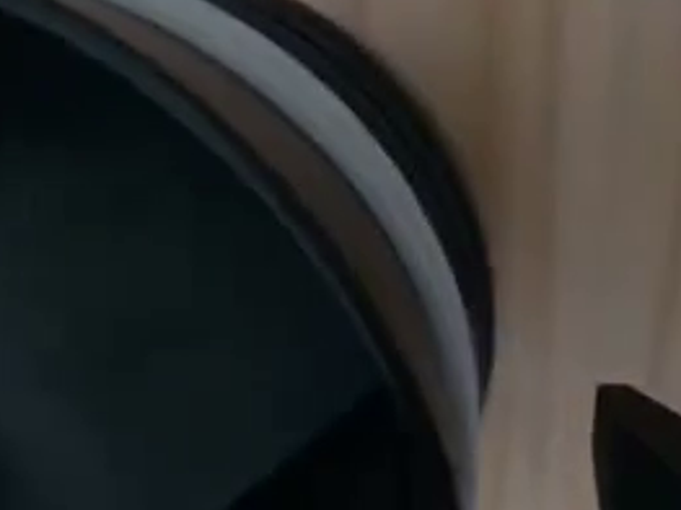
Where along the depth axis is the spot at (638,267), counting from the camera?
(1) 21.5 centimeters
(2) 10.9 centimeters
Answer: 1
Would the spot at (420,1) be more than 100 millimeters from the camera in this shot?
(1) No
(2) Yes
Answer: 2
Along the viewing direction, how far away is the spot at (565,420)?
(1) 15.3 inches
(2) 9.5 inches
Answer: 2
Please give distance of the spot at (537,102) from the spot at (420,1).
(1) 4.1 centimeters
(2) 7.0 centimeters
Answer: 1
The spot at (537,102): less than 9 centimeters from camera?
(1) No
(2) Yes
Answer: 1
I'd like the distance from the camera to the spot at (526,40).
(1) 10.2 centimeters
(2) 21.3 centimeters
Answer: 2
